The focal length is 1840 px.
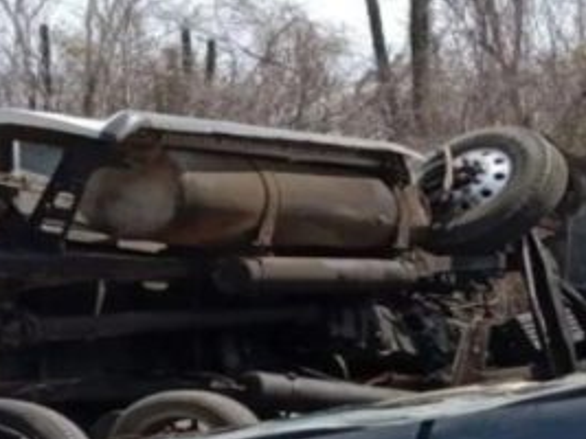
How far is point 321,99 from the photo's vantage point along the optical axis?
22.5 meters

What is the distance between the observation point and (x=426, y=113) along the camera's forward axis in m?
18.9

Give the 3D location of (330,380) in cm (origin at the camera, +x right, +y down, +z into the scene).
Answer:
(16, 68, 780)

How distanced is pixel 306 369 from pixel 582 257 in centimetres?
188

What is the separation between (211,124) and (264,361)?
1336mm

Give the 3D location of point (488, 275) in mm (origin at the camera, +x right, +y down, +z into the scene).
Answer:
(936, 269, 8855)

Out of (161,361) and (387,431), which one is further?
(161,361)

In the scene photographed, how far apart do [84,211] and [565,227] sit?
310cm

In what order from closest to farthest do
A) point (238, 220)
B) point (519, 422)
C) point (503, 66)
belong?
point (519, 422)
point (238, 220)
point (503, 66)

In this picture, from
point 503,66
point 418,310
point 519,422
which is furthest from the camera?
point 503,66

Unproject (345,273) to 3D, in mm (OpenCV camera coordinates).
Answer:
(232, 237, 8129)

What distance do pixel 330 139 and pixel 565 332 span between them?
1.61 m

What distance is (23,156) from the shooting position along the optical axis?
7849 mm

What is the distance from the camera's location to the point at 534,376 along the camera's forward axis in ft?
28.5

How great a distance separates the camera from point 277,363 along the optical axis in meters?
8.31

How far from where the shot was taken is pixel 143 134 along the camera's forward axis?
711 cm

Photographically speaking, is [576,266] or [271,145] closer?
[271,145]

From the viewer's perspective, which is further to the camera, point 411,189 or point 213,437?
point 411,189

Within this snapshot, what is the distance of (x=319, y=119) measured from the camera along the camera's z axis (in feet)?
70.0

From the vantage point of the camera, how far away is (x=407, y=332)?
342 inches

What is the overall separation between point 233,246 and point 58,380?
905 millimetres

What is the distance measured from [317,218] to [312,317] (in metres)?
0.60

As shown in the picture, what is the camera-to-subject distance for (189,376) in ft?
25.7
